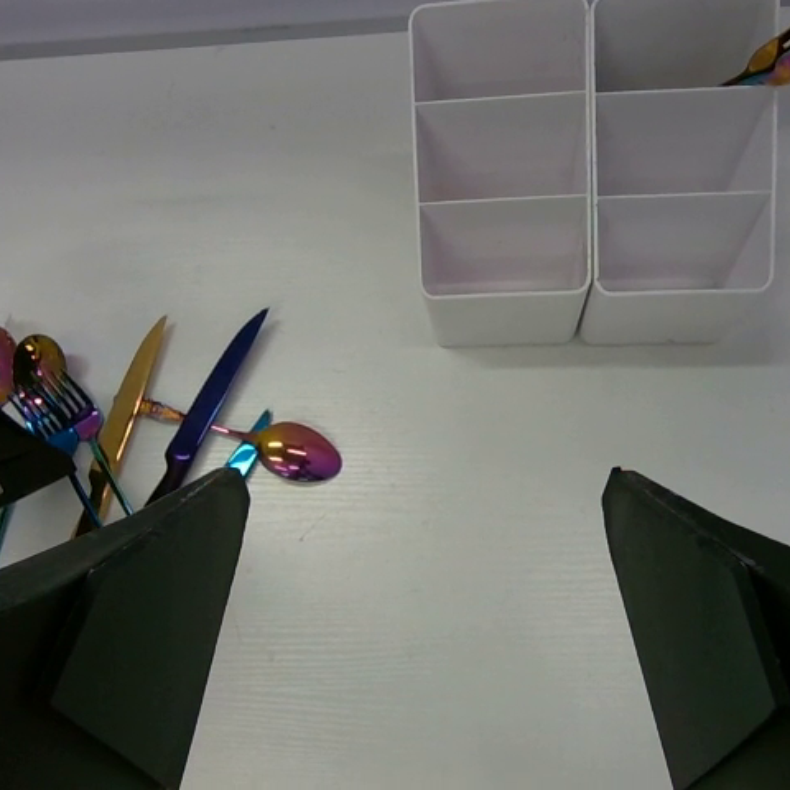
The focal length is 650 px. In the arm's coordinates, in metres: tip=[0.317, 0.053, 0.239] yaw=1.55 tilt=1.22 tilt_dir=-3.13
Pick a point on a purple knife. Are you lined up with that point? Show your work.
Purple knife: pixel (183, 448)
Where the gripper would land if it went straight down: (463, 577)
Gap right in the image ≈ -0.176 m
Gap up in the image ≈ 0.079 m
Image right, in the arm's axes = (cos(yaw), sin(yaw)) = (cos(1.55), sin(1.55)) = (0.021, 1.000)
Image up, in the arm's axes = (-sin(yaw), cos(yaw)) = (-1.000, 0.021)
Move = gap right · image right + gap up · image up = -0.176 · (0.021, 1.000) + 0.079 · (-1.000, 0.021) = (-0.083, -0.174) m
New position = tip + move = (0.317, 0.053) + (-0.083, -0.174) = (0.234, -0.121) m
Length of the move = √((-0.083)² + (-0.174)²) = 0.193 m
Lined up (within 0.02 m)? 0.193 ≥ 0.02, so no
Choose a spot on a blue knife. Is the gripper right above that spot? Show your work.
Blue knife: pixel (249, 448)
Where the gripper would land if it went straight down: (463, 577)
Gap right in the image ≈ -0.134 m
Gap up in the image ≈ 0.079 m
Image right, in the arm's axes = (cos(yaw), sin(yaw)) = (cos(1.55), sin(1.55)) = (0.021, 1.000)
Image up, in the arm's axes = (-sin(yaw), cos(yaw)) = (-1.000, 0.021)
Move = gap right · image right + gap up · image up = -0.134 · (0.021, 1.000) + 0.079 · (-1.000, 0.021) = (-0.082, -0.132) m
New position = tip + move = (0.317, 0.053) + (-0.082, -0.132) = (0.235, -0.079) m
Length of the move = √((-0.082)² + (-0.132)²) = 0.155 m
Lined up (within 0.02 m)? 0.155 ≥ 0.02, so no
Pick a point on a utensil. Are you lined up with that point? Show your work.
Utensil: pixel (297, 453)
Where the gripper would land if it went straight down: (463, 577)
Gap right in the image ≈ -0.101 m
Gap up in the image ≈ 0.073 m
Image right, in the arm's axes = (cos(yaw), sin(yaw)) = (cos(1.55), sin(1.55)) = (0.021, 1.000)
Image up, in the arm's axes = (-sin(yaw), cos(yaw)) = (-1.000, 0.021)
Move = gap right · image right + gap up · image up = -0.101 · (0.021, 1.000) + 0.073 · (-1.000, 0.021) = (-0.075, -0.099) m
New position = tip + move = (0.317, 0.053) + (-0.075, -0.099) = (0.242, -0.046) m
Length of the move = √((-0.075)² + (-0.099)²) = 0.124 m
Lined up (within 0.02 m)? 0.124 ≥ 0.02, so no
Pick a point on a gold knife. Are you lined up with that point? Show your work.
Gold knife: pixel (117, 428)
Where the gripper would land if it went straight down: (463, 577)
Gap right in the image ≈ -0.224 m
Gap up in the image ≈ 0.094 m
Image right, in the arm's axes = (cos(yaw), sin(yaw)) = (cos(1.55), sin(1.55)) = (0.021, 1.000)
Image up, in the arm's axes = (-sin(yaw), cos(yaw)) = (-1.000, 0.021)
Move = gap right · image right + gap up · image up = -0.224 · (0.021, 1.000) + 0.094 · (-1.000, 0.021) = (-0.099, -0.222) m
New position = tip + move = (0.317, 0.053) + (-0.099, -0.222) = (0.218, -0.169) m
Length of the move = √((-0.099)² + (-0.222)²) = 0.243 m
Lined up (within 0.02 m)? 0.243 ≥ 0.02, so no
